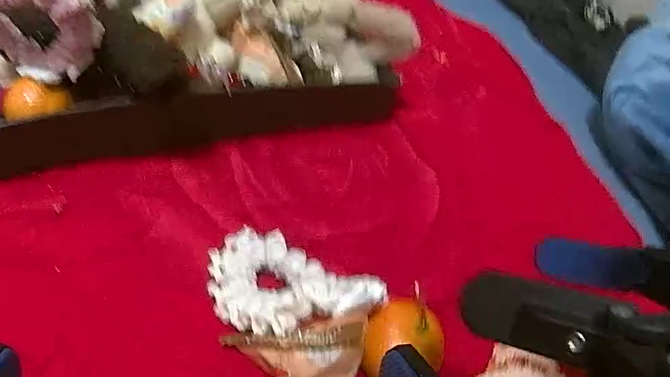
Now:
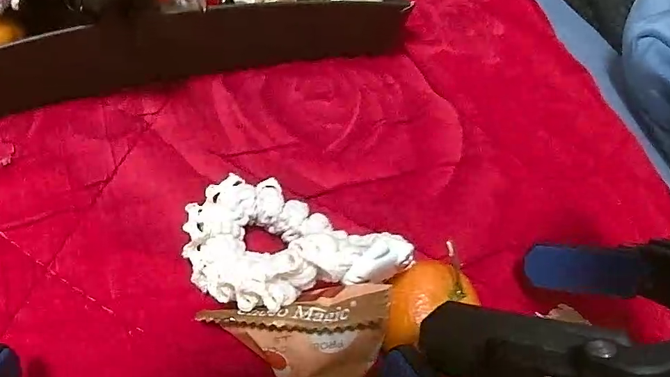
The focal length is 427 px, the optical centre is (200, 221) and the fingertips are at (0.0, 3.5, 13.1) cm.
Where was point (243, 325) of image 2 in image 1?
[256, 345]
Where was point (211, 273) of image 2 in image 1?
[232, 306]
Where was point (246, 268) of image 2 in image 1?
[259, 302]
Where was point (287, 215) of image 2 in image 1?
[290, 261]
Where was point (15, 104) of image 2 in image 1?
[63, 158]
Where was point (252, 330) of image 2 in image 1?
[262, 350]
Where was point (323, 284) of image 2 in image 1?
[317, 317]
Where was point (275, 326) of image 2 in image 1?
[280, 347]
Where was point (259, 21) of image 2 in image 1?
[271, 99]
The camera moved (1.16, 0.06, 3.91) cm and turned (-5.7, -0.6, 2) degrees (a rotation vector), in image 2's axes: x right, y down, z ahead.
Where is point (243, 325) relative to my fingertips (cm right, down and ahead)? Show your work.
Match in image 1: (256, 345)
Lens distortion: too large to triangulate
Depth ≈ 12.3 cm
Right of the camera = (x - centre x) × depth / focal length = (243 - 200) × 12.3 / 427 = 1.2 cm
Down from the camera = (y - centre y) × depth / focal length = (325 - 221) × 12.3 / 427 = 3.0 cm
Offset = (right, down, depth) - fingertips = (1.2, 3.0, 12.3) - (0.0, 3.5, 13.1) = (1.2, -0.5, -0.8) cm
Between the fingers? yes
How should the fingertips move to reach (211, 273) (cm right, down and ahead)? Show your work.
Match in image 1: (232, 306)
Lens distortion: small
Without the rotation = (232, 306) rotated by (5.7, 0.6, -2) degrees = (238, 261)
Parallax in x = 238 - 211 = 27 px
Pixels from centre = 238 - 200 = 38 px
Depth = (focal length × move right - pixels from centre × move ahead) / parallax = (427 × 1.16 - 38 × 3.91) / 27 = (495.32 - 148.58) / 27 = 346.74 / 27 = 12.8 cm
Right of the camera = (x - centre x) × depth / focal length = (211 - 200) × 12.8 / 427 = 0.3 cm
Down from the camera = (y - centre y) × depth / focal length = (273 - 221) × 12.8 / 427 = 1.6 cm
Offset = (right, down, depth) - fingertips = (0.3, 1.6, 12.8) - (0.0, 3.5, 13.1) = (0.3, -1.9, -0.3) cm
Between the fingers? no
